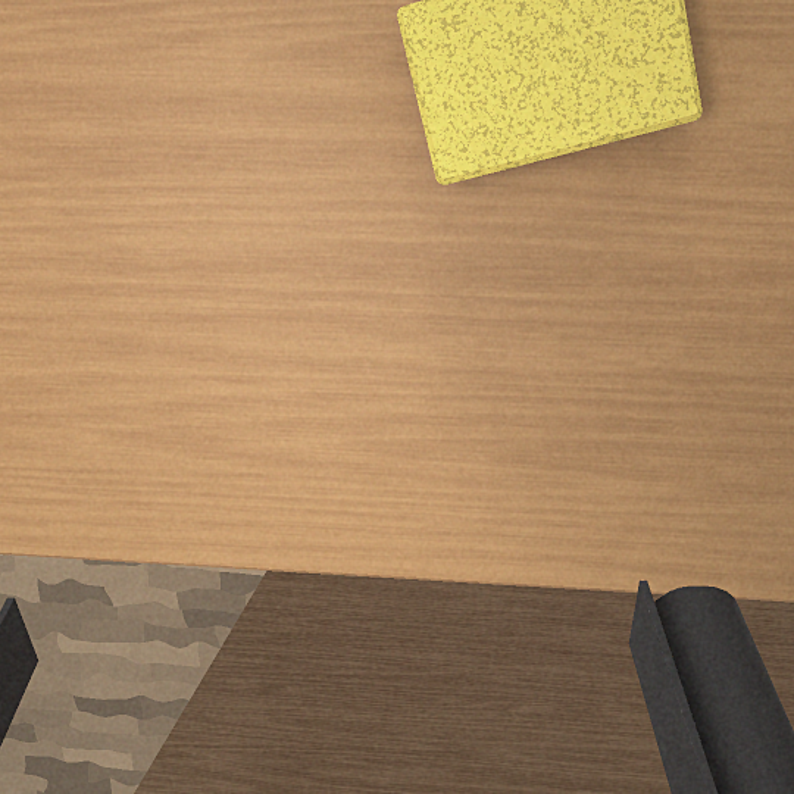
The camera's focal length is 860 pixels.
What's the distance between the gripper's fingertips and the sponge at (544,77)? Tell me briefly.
Looks like 22.4 centimeters.
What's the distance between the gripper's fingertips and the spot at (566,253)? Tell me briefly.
Looks like 23.8 centimeters.
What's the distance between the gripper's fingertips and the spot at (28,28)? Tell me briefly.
Looks like 29.7 centimeters.
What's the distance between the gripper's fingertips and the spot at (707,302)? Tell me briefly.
Looks like 25.1 centimeters.
